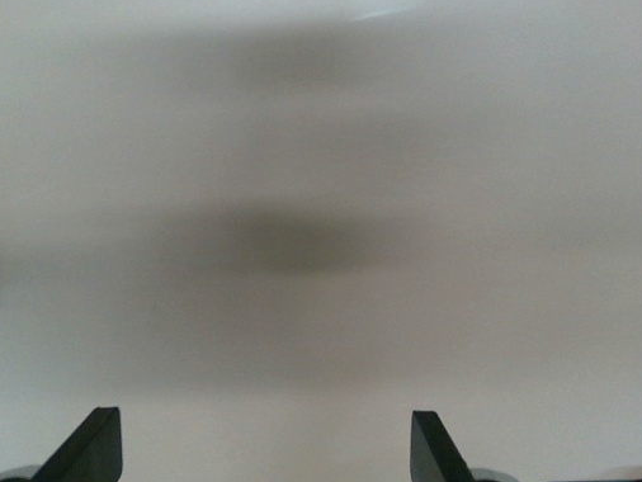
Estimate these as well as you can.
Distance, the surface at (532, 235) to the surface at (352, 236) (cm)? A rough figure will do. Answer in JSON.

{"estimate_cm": 11}

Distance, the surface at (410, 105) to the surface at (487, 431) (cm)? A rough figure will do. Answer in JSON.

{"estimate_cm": 26}

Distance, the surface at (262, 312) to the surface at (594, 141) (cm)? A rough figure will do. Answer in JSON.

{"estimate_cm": 22}

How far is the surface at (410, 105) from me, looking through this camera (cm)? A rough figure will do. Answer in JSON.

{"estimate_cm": 26}

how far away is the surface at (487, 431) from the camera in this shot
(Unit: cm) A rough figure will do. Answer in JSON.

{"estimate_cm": 38}

